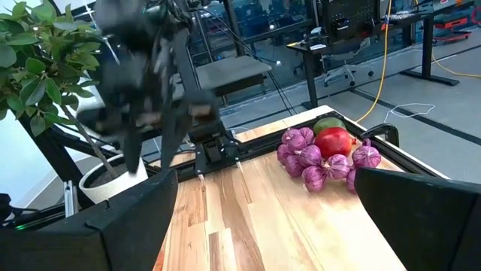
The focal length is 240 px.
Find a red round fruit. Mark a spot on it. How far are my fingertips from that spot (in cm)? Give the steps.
Where the fingertips would meet: pixel (269, 176), depth ≈ 10.9 cm
Red round fruit: pixel (334, 141), depth ≈ 52.5 cm
Ahead = object depth - fingertip depth = 52.5 - 10.9 = 41.6 cm
Right of the fingertips ≈ 18.3 cm
Down from the fingertips ≈ -0.4 cm
Total distance = √(ahead² + right² + down²) = √(41.6² + 18.3² + (-0.4)²) = 45.4 cm
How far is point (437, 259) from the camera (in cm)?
6.8
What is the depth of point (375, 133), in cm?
57.8
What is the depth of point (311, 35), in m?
2.688
